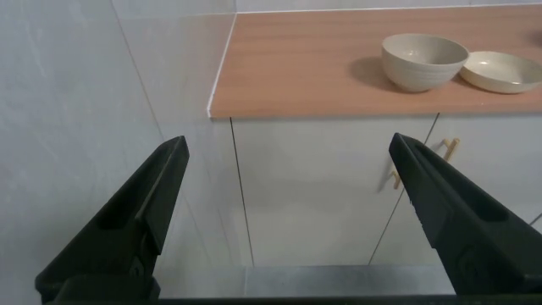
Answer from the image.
the point at (x=290, y=33) range from camera = 75 cm
the point at (x=330, y=210) depth value = 69 cm
point-to-point distance the point at (x=532, y=69)–the point at (x=340, y=66) = 38 cm
the point at (x=434, y=50) depth = 54 cm
Euclidean the point at (x=356, y=69)–the point at (x=290, y=33) = 26 cm
